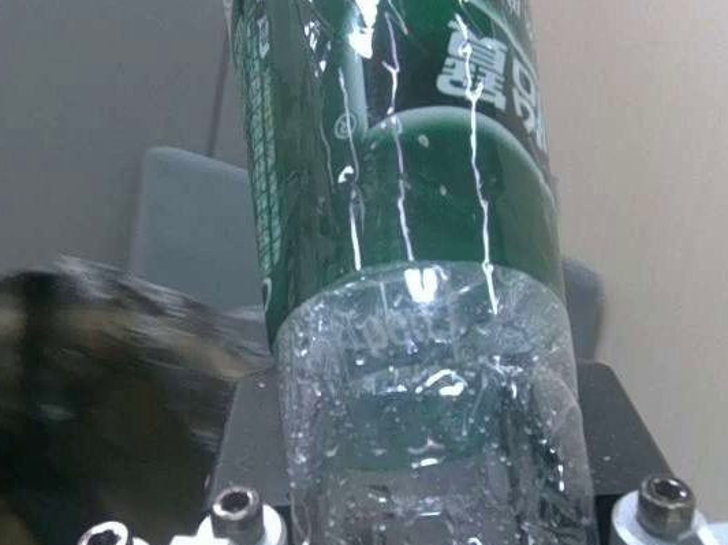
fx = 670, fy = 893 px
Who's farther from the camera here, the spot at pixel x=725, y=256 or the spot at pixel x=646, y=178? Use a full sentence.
Between the spot at pixel x=725, y=256 and the spot at pixel x=646, y=178, the more distant from the lens is the spot at pixel x=646, y=178.
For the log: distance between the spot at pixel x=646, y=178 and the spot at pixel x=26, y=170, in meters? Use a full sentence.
A straight line from the spot at pixel x=646, y=178 to the spot at pixel x=26, y=170 would be 1.32 m long.
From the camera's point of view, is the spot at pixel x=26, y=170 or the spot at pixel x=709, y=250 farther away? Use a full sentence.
Ranking the spot at pixel x=709, y=250 and the spot at pixel x=26, y=170 by depth, the farther comes out as the spot at pixel x=26, y=170.
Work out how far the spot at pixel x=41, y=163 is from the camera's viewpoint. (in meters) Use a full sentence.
The spot at pixel x=41, y=163 sits 1.55 m from the camera.
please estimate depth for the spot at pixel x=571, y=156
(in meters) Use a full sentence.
Looking through the camera, the spot at pixel x=571, y=156 is about 1.43 m away.
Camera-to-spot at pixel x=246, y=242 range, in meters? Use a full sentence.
Looking through the camera, the spot at pixel x=246, y=242 is about 1.65 m away.
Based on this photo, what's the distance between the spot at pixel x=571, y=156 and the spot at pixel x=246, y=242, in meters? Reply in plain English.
Straight-line distance, the spot at pixel x=571, y=156 to the spot at pixel x=246, y=242: 0.77 m.
